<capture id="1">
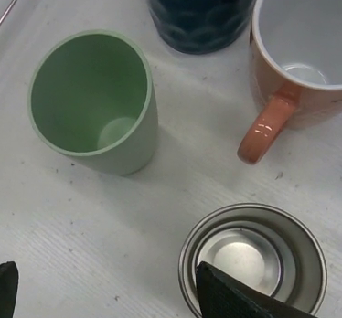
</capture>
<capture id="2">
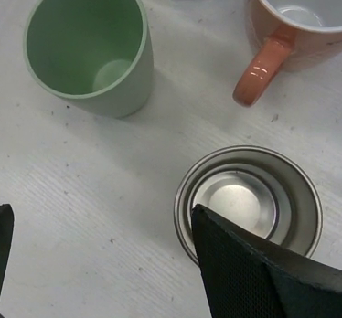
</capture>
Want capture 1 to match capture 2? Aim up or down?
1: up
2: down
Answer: 2
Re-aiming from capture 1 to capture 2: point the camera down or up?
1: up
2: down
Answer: 2
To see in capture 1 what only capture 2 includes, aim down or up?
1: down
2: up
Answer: 1
